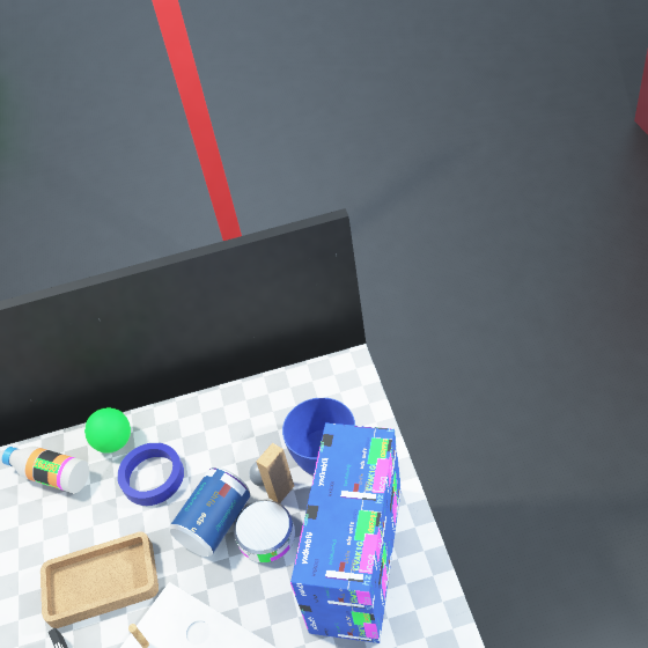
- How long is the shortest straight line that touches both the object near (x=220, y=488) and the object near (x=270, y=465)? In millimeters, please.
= 23
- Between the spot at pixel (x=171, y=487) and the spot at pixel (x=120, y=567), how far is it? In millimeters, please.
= 137
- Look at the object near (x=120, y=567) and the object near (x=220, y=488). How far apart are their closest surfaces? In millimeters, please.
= 37
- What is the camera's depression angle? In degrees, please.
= 48
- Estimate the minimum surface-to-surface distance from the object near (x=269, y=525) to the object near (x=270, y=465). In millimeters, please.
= 11
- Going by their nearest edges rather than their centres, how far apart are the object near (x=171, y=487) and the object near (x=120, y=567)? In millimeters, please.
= 56
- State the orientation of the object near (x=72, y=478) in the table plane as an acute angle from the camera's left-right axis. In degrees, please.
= 21
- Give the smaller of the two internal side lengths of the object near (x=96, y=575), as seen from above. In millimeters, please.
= 79
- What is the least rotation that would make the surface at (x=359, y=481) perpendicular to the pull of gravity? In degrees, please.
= 0
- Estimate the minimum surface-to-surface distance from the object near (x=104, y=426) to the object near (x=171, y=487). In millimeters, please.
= 18
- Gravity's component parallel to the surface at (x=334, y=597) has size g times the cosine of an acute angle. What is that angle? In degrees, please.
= 0
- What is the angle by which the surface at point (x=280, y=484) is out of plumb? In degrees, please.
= 0
